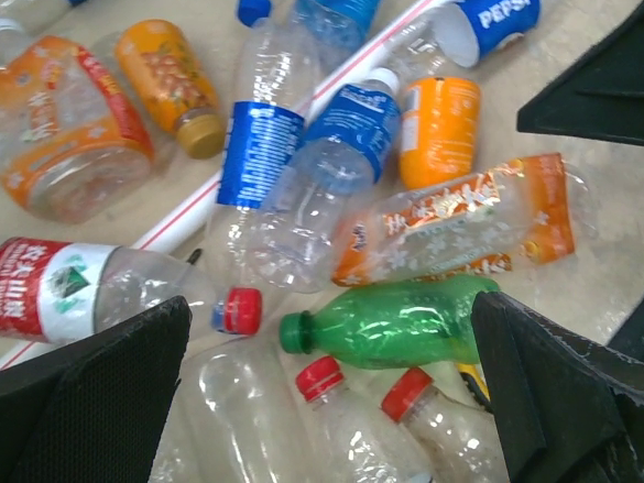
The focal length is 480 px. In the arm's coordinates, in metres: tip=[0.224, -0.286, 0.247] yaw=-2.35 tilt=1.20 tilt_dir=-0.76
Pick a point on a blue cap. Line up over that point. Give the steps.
Blue cap: pixel (254, 4)
Where the gripper would land: (363, 354)
Offset right in the picture ≈ -0.098 m
Offset up in the picture ≈ 0.303 m
Picture right, in the arm's axes = (cos(yaw), sin(yaw)) = (cos(-2.35), sin(-2.35)) = (-0.703, -0.711)
Picture up, in the arm's axes = (-sin(yaw), cos(yaw)) = (0.711, -0.703)
Move = offset right × picture right + offset up × picture up = -0.098 × (-0.703, -0.711) + 0.303 × (0.711, -0.703) = (0.284, -0.143) m
Target = tip + move = (0.224, -0.286) + (0.284, -0.143) = (0.508, -0.429) m
Distance to move = √(0.284² + (-0.143)²) = 0.318 m
Lined up before the move (within 0.02 m)? 0.318 ≥ 0.02, so no
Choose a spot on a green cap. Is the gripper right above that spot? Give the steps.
Green cap: pixel (293, 326)
Where the gripper would land: (363, 354)
Offset right in the picture ≈ -0.052 m
Offset up in the picture ≈ 0.022 m
Picture right, in the arm's axes = (cos(yaw), sin(yaw)) = (cos(-2.35), sin(-2.35)) = (-0.703, -0.711)
Picture up, in the arm's axes = (-sin(yaw), cos(yaw)) = (0.711, -0.703)
Move = offset right × picture right + offset up × picture up = -0.052 × (-0.703, -0.711) + 0.022 × (0.711, -0.703) = (0.052, 0.022) m
Target = tip + move = (0.224, -0.286) + (0.052, 0.022) = (0.276, -0.264) m
Distance to move = √(0.052² + 0.022²) = 0.056 m
Lined up (within 0.02 m)? 0.056 ≥ 0.02, so no
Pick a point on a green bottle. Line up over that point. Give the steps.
Green bottle: pixel (393, 324)
Where the gripper would land: (363, 354)
Offset right in the picture ≈ 0.021 m
Offset up in the picture ≈ 0.020 m
Picture right, in the arm's axes = (cos(yaw), sin(yaw)) = (cos(-2.35), sin(-2.35)) = (-0.703, -0.711)
Picture up, in the arm's axes = (-sin(yaw), cos(yaw)) = (0.711, -0.703)
Move = offset right × picture right + offset up × picture up = 0.021 × (-0.703, -0.711) + 0.020 × (0.711, -0.703) = (-0.001, -0.029) m
Target = tip + move = (0.224, -0.286) + (-0.001, -0.029) = (0.223, -0.315) m
Distance to move = √((-0.001)² + (-0.029)²) = 0.029 m
Lined up before the move (within 0.02 m)? 0.029 ≥ 0.02, so no
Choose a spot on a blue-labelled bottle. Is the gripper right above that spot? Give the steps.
Blue-labelled bottle: pixel (331, 172)
Where the gripper would land: (363, 354)
Offset right in the picture ≈ -0.023 m
Offset up in the picture ≈ 0.127 m
Picture right, in the arm's axes = (cos(yaw), sin(yaw)) = (cos(-2.35), sin(-2.35)) = (-0.703, -0.711)
Picture up, in the arm's axes = (-sin(yaw), cos(yaw)) = (0.711, -0.703)
Move = offset right × picture right + offset up × picture up = -0.023 × (-0.703, -0.711) + 0.127 × (0.711, -0.703) = (0.106, -0.073) m
Target = tip + move = (0.224, -0.286) + (0.106, -0.073) = (0.330, -0.359) m
Distance to move = √(0.106² + (-0.073)²) = 0.129 m
Lined up (within 0.02 m)? 0.129 ≥ 0.02, so no
